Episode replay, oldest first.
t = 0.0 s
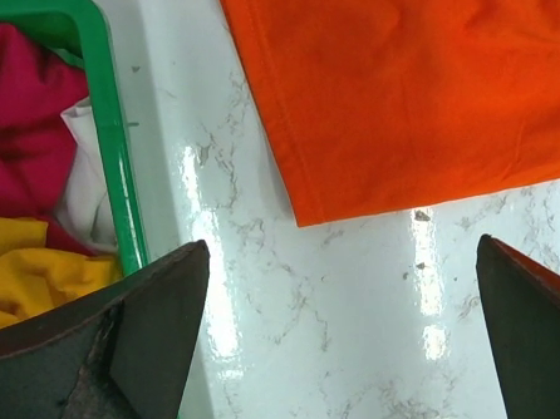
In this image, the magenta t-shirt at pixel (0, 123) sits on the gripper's left.
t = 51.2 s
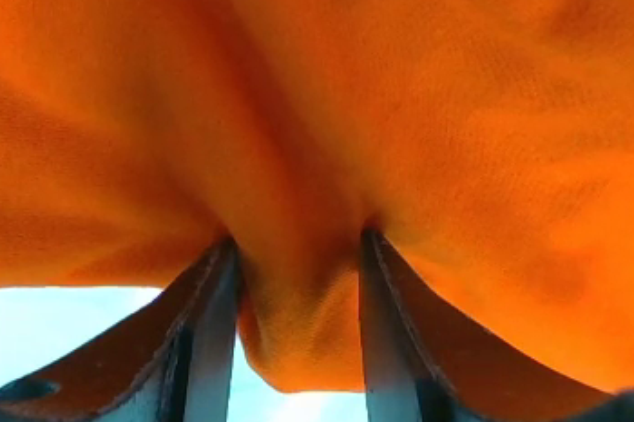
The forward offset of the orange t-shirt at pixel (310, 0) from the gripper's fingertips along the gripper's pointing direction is 0.016 metres.
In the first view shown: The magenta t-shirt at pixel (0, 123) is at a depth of 0.235 metres.
